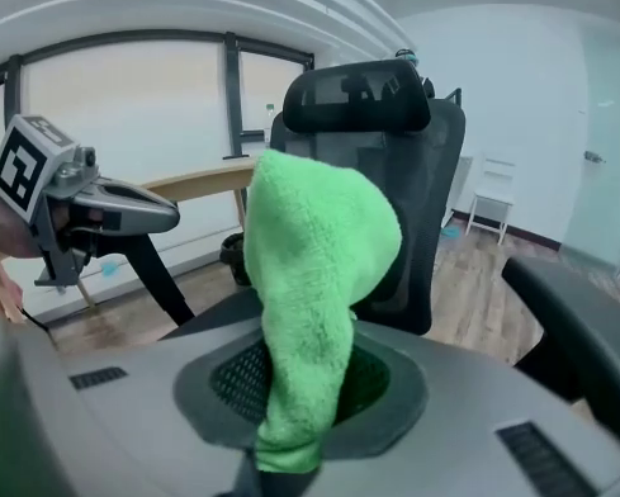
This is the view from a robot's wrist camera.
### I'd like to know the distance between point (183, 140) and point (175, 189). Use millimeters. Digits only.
1061

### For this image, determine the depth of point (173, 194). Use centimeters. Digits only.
45.9

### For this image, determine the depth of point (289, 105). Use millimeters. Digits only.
403

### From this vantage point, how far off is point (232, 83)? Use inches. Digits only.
43.9

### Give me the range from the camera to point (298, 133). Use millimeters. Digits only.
473

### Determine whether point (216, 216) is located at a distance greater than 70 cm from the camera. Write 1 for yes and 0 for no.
1

